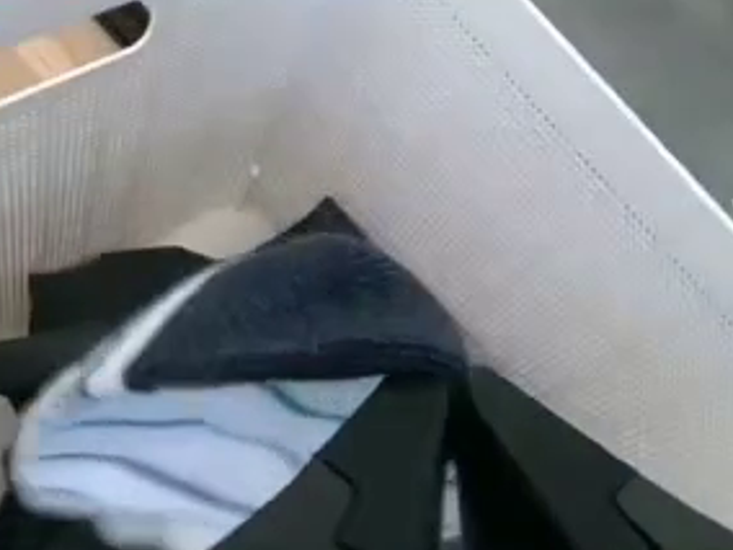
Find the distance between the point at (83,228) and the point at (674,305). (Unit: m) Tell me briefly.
Roughly 0.250 m in a straight line.
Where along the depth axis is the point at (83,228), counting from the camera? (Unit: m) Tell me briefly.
0.366 m or so.
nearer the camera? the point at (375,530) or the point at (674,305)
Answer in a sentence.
I'd say the point at (375,530).
